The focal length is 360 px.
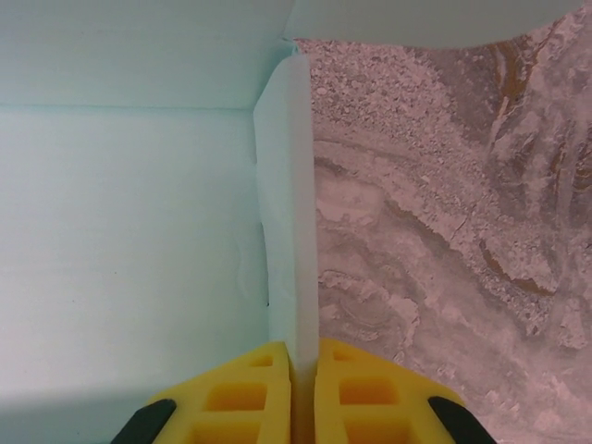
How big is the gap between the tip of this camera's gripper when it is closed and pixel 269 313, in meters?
0.023

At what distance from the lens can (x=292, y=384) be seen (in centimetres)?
7.7

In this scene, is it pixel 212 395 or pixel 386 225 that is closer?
pixel 212 395

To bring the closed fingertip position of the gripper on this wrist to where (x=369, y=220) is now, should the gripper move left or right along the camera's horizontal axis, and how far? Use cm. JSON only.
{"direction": "right", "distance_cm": 2.4}

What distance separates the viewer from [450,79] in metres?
0.134

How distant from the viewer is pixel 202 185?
0.113 meters

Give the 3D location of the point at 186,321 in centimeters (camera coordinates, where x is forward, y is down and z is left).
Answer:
(11.2, 3.1, 3.4)

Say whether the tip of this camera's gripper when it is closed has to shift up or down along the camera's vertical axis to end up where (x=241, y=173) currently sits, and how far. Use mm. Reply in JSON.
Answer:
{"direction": "up", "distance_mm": 51}

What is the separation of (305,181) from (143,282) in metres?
0.064

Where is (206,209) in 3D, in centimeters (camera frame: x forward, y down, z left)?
(11.3, -0.4, 2.8)

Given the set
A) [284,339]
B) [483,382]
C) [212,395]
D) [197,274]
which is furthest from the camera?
[483,382]

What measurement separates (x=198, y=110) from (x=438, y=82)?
87 mm

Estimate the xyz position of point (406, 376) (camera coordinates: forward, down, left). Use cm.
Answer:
(7.1, 3.0, -2.2)

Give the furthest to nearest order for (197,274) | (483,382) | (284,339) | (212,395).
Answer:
(483,382), (197,274), (284,339), (212,395)

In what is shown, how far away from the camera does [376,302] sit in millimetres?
126

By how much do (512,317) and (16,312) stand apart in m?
0.169

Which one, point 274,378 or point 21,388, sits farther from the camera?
point 21,388

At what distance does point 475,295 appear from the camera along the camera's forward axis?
13.5 centimetres

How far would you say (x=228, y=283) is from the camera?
114 mm

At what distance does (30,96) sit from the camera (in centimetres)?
10.3

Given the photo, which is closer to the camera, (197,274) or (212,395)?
(212,395)

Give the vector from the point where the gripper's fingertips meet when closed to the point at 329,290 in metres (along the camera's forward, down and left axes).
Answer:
(0.029, -0.012, -0.010)

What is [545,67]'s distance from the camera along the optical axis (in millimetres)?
144

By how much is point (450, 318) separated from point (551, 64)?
0.362 feet

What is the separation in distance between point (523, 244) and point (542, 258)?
1.1 centimetres

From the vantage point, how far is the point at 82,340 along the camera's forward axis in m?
0.107

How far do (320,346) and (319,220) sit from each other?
47 mm
